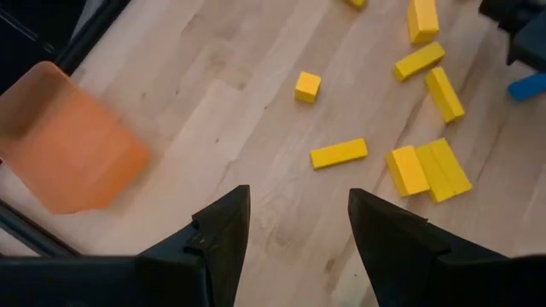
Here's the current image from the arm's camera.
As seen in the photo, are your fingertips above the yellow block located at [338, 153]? no
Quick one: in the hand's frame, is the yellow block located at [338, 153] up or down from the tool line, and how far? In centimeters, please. 6.9 down
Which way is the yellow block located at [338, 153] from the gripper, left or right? right
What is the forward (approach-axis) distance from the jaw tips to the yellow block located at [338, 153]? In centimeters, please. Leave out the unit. 25.6
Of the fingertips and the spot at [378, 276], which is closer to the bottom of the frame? the spot at [378, 276]
